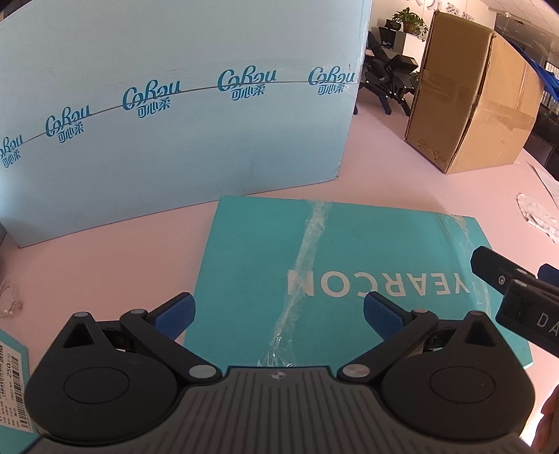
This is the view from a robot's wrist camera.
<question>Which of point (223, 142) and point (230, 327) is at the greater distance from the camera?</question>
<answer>Point (223, 142) is more distant.</answer>
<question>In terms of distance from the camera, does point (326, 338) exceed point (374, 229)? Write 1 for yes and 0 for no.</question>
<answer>0</answer>
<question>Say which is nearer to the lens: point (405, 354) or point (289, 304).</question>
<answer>It's point (405, 354).</answer>
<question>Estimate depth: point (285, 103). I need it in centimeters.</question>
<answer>23.3 cm, roughly.</answer>
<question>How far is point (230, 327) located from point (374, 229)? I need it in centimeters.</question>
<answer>Straight line: 15.8 cm.</answer>
